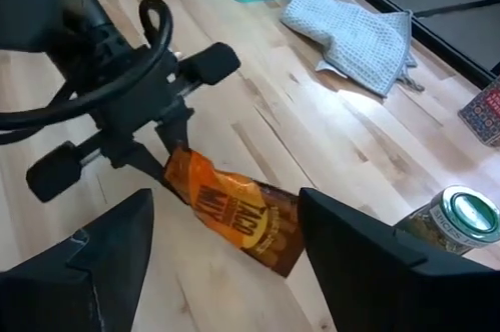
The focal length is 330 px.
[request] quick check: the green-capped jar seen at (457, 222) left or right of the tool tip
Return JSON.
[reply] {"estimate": "right"}
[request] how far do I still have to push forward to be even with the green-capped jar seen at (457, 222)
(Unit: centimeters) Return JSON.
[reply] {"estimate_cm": 9.9}
